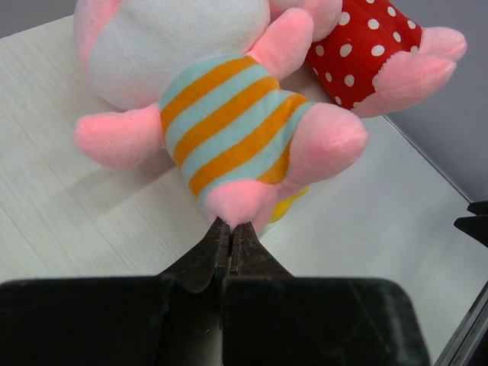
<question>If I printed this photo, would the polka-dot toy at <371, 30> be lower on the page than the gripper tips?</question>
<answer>No.</answer>
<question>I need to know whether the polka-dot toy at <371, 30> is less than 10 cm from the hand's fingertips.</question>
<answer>No.</answer>
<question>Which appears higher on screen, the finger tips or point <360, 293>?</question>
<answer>The finger tips.</answer>
